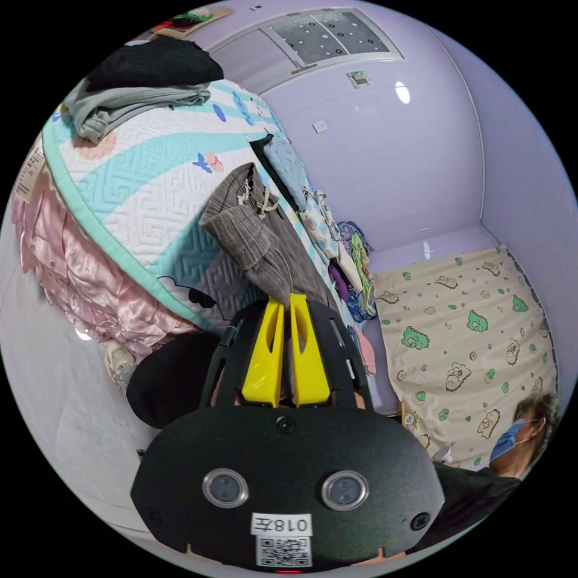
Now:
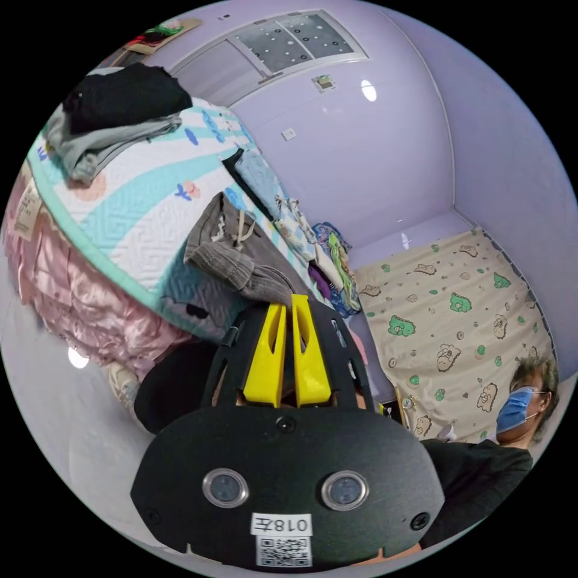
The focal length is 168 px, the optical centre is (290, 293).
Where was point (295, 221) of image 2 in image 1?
[321, 215]
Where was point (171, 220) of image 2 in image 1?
[185, 189]
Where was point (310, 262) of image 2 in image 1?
[332, 259]
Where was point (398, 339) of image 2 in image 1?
[411, 351]
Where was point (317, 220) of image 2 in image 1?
[342, 217]
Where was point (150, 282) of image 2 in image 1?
[149, 257]
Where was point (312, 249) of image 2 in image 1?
[335, 246]
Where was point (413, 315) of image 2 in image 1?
[429, 328]
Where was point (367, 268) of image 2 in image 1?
[387, 273]
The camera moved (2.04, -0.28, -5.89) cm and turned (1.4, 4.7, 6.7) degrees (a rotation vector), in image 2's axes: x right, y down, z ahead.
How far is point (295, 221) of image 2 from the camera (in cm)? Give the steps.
Same point in image 1: (321, 215)
Lens distortion: small
Without the rotation = (321, 215) rotated by (-1.4, -4.7, -6.7) degrees = (298, 218)
Disparity in x = 298 − 295 = 3 px, too small to triangulate
Estimated depth ≈ 104.1 cm
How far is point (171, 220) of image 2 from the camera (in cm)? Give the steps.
Same point in image 1: (185, 189)
Lens distortion: too large to triangulate
Estimated depth ≈ 26.8 cm
